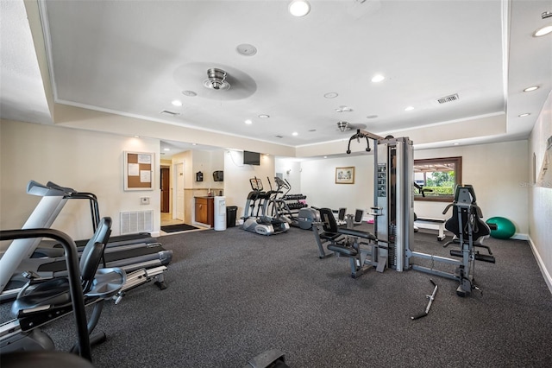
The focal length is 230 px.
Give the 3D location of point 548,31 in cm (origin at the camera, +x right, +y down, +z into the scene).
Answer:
(203, -114, 172)

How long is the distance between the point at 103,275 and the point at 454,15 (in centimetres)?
403

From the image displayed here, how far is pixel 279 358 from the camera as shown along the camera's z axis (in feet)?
4.76

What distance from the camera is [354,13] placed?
2025mm

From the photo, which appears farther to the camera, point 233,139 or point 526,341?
point 233,139

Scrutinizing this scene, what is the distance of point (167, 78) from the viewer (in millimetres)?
3256

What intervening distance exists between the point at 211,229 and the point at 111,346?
15.4 feet

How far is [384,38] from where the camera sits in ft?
7.75

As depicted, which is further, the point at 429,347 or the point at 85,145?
the point at 85,145

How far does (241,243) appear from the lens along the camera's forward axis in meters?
5.04

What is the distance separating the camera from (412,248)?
12.0 ft

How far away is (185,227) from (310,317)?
218 inches

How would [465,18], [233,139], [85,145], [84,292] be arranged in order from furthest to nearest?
[233,139]
[85,145]
[465,18]
[84,292]

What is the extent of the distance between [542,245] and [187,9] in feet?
18.0

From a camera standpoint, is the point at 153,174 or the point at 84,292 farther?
the point at 153,174

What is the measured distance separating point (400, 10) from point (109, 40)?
2.87 m

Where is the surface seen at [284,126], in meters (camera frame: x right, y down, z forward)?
(0.21, -1.47, 5.89)

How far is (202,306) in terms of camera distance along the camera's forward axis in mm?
2449

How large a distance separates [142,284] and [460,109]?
604 centimetres

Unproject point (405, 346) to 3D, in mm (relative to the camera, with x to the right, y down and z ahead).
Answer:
(1036, 1298, 1837)

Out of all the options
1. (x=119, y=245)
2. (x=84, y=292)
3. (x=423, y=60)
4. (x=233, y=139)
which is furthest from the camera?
(x=233, y=139)

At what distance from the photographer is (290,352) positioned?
178cm

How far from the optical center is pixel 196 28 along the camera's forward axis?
7.40 ft
